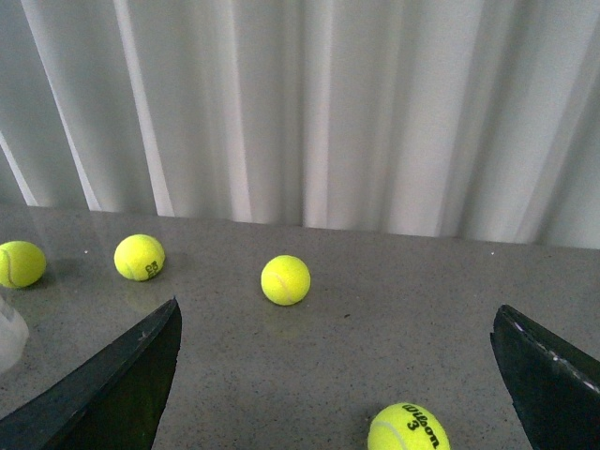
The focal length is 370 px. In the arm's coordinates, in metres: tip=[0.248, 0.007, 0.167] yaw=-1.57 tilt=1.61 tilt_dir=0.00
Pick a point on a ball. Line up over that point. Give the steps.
Ball: at (286, 276)
Where the gripper would land: below the image
Gap right in the image ≈ -0.033 m
Gap up in the image ≈ 0.336 m
Image right, in the arm's axes = (cos(yaw), sin(yaw)) = (cos(-1.57), sin(-1.57)) = (0.001, -1.000)
Image up, in the arm's axes = (-sin(yaw), cos(yaw)) = (1.000, 0.001)
Move = gap right × image right + gap up × image up = -0.033 × (0.001, -1.000) + 0.336 × (1.000, 0.001) = (0.336, 0.033) m
Goal = tip + move = (0.248, 0.007) + (0.336, 0.033) = (0.584, 0.040) m
Length of the move = √(0.336² + 0.033²) = 0.338 m
Already lined up (within 0.02 m)? 0.338 ≥ 0.02, so no
